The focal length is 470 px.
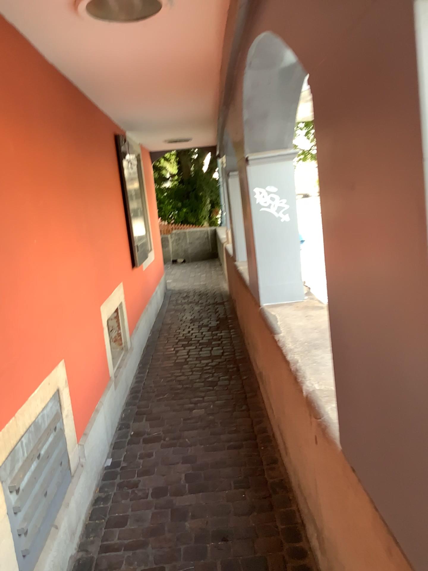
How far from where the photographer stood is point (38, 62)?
2305 mm

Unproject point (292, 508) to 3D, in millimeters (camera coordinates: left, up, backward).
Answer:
(-352, -1026, -2168)

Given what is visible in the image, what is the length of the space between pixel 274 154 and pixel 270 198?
263 mm

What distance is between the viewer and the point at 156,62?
2.66 meters

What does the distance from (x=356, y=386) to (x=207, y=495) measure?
1.53 m

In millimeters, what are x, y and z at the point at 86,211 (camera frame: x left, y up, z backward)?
(818, 460, -3035)

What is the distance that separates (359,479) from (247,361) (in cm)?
275

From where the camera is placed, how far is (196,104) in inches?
152

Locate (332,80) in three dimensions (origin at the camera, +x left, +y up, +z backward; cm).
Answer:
(-24, 41, -96)

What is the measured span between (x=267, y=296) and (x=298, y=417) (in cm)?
124

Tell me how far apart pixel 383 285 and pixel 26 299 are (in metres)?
1.43

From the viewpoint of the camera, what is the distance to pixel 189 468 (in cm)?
255

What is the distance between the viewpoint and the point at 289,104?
98.5 inches

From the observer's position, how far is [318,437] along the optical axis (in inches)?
60.3

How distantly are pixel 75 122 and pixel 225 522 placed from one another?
2.40 m

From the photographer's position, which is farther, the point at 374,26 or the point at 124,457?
the point at 124,457

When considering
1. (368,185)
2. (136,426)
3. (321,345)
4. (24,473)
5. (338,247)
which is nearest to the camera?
(368,185)

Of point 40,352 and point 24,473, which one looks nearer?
point 24,473

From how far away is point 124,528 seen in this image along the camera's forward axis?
2125 mm

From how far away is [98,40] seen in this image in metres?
2.25

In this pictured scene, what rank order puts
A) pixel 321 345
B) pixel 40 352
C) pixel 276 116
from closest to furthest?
pixel 40 352, pixel 321 345, pixel 276 116

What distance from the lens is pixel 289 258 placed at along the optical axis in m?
2.95

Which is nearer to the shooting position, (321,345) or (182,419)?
(321,345)
